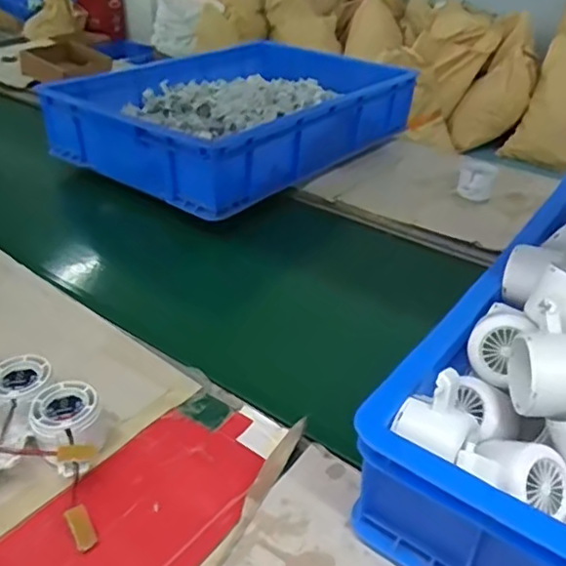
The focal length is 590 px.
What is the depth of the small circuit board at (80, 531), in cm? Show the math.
Endpoints: (72, 506), (90, 549)
Actual size ≈ 3.6 cm
Size in pixels = √((90 - 72)² + (549 - 506)²) = 47 px
Distance from the camera = focal length · actual size / size in pixels = 590 · 3.6 / 47 = 45.2 cm
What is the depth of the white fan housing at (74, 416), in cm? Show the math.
Endpoints: (27, 418), (108, 418)
Actual size ≈ 7.0 cm
Size in pixels = 108 - 27 = 81 px
Distance from the camera = focal length · actual size / size in pixels = 590 · 7.0 / 81 = 51.0 cm
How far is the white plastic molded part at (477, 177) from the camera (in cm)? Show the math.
Endpoints: (481, 160), (470, 201)
Actual size ≈ 6.7 cm
Size in pixels = √((481 - 470)² + (201 - 160)²) = 42 px
Distance from the camera = focal length · actual size / size in pixels = 590 · 6.7 / 42 = 94.1 cm
